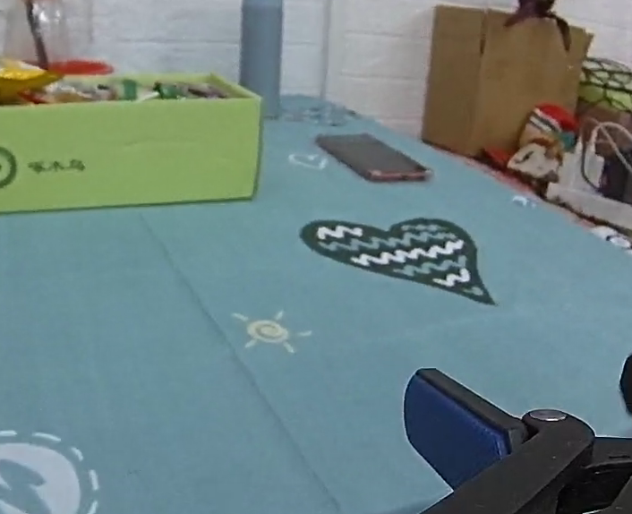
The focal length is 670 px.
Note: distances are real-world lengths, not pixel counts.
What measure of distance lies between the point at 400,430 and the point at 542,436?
0.231m

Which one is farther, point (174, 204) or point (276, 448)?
point (174, 204)

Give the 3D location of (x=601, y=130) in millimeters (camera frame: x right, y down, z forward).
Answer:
(454, -188, 970)

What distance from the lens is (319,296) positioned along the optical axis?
43.8 centimetres

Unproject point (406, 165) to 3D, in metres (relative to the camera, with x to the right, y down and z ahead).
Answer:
(0.101, -0.099, 0.726)

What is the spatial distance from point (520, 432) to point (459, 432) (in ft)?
0.058

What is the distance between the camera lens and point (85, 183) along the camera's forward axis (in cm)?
52.6

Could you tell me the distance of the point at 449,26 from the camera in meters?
1.130

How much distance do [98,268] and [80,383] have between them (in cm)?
13.9

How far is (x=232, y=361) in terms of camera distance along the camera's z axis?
358mm

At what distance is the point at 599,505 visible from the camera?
91mm

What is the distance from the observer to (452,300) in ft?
1.490

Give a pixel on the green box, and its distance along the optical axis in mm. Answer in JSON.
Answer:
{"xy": [96, 154], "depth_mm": 521}

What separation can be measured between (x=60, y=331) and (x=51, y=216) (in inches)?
7.24

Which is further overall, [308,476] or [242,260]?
[242,260]

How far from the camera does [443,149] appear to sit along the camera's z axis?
46.88 inches

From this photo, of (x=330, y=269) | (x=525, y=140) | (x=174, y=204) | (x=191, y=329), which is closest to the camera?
(x=191, y=329)

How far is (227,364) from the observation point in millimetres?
356
